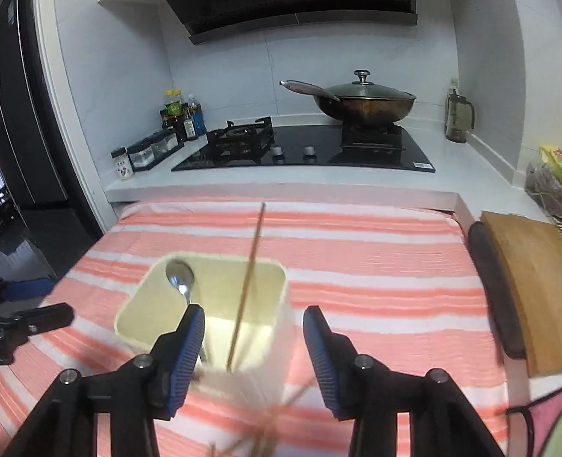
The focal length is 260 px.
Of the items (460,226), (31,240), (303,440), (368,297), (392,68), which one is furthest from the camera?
(31,240)

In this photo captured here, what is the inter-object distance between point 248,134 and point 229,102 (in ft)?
1.228

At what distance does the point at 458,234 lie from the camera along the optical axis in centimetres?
43.6

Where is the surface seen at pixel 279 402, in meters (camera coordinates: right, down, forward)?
(0.004, 0.193, 0.247)

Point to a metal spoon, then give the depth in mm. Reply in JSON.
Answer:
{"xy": [180, 277], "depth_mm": 304}

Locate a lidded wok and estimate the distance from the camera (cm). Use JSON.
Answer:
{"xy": [364, 103], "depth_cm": 59.2}

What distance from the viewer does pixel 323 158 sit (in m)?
0.667

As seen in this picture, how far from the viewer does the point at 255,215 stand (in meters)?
0.569

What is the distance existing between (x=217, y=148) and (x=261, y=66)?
450 millimetres

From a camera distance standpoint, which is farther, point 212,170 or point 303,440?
point 212,170

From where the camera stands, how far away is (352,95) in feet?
1.983

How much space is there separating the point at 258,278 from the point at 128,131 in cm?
87.6

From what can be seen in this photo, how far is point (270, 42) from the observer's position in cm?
87.1

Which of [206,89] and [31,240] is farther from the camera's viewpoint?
[31,240]

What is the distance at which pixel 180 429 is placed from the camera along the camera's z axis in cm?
22.0

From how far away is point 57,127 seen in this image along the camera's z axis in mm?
548

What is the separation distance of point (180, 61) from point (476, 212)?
1.248 m

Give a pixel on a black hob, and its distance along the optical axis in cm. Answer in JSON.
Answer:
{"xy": [309, 150], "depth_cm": 67.1}

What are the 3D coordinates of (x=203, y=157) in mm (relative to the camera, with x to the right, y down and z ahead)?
(-248, -234, 807)

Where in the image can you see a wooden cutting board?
(544, 287)

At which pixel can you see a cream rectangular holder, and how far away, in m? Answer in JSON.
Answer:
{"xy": [257, 377], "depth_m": 0.187}

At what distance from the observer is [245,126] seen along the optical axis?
0.914m
